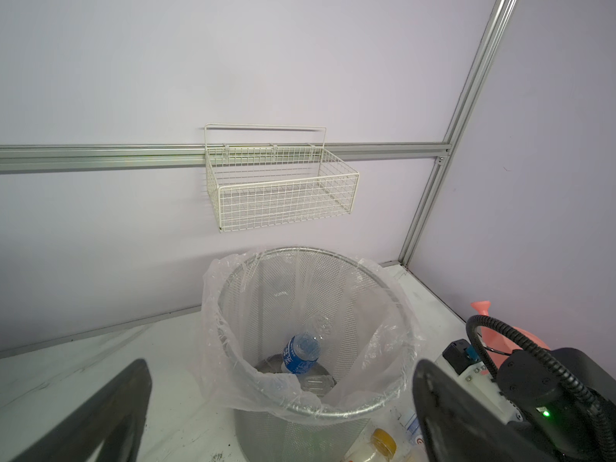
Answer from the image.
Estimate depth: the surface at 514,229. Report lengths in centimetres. Around 70.9 centimetres
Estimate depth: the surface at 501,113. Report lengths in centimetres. Around 69.8 centimetres
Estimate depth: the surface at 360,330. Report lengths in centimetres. Around 45.0 centimetres
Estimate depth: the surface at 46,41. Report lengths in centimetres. Around 32.9 centimetres
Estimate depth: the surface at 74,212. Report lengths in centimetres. Around 44.7 centimetres
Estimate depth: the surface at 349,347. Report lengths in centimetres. Around 49.1 centimetres
